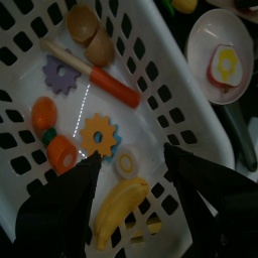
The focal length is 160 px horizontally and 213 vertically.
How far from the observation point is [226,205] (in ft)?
0.233

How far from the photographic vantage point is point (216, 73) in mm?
243

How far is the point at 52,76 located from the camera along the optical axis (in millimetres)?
213

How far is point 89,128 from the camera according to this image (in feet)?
0.700

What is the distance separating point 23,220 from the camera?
69 millimetres

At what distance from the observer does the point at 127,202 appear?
200 millimetres

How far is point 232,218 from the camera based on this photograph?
0.233 feet
